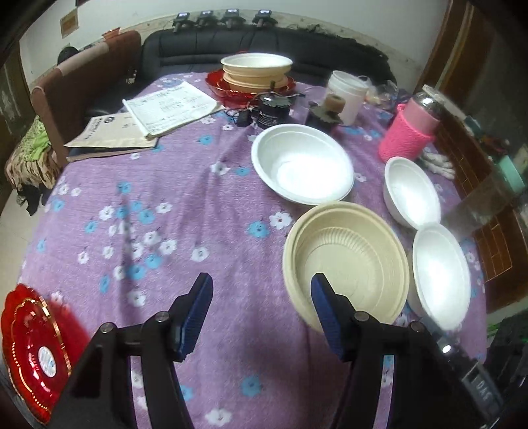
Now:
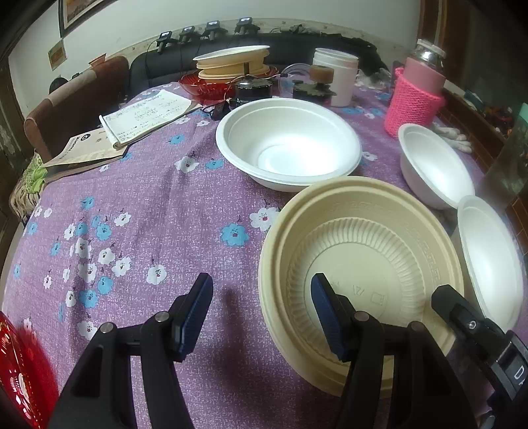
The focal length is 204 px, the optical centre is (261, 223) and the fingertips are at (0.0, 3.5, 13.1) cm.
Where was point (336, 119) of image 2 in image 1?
[340, 150]
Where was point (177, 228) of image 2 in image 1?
[214, 220]
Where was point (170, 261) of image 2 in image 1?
[211, 245]
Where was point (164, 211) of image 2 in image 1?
[203, 205]
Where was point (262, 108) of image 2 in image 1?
[284, 131]
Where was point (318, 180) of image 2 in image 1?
[322, 201]
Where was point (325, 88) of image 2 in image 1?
[335, 115]
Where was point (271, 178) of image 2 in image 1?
[288, 196]
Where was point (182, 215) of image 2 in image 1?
[218, 211]
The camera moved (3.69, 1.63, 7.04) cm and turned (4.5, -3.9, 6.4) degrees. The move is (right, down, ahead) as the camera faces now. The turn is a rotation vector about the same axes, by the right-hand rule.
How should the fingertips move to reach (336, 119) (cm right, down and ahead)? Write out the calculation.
Same point in image 1: (340, 150)
Lens distortion: too large to triangulate
Depth ≈ 18.6 cm
Right of the camera ≈ 7.9 cm
Down from the camera ≈ -11.0 cm
Offset = (right, down, depth) − fingertips = (7.9, -11.0, 18.6) − (0.0, 3.5, 13.1) = (7.9, -14.5, 5.5) cm
Between the fingers? no
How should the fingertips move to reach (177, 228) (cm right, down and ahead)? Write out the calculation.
Same point in image 1: (214, 220)
Lens distortion: too large to triangulate
Depth ≈ 16.8 cm
Right of the camera ≈ -7.4 cm
Down from the camera ≈ 0.5 cm
Offset = (right, down, depth) − fingertips = (-7.4, 0.5, 16.8) − (0.0, 3.5, 13.1) = (-7.4, -3.0, 3.7) cm
Between the fingers? no
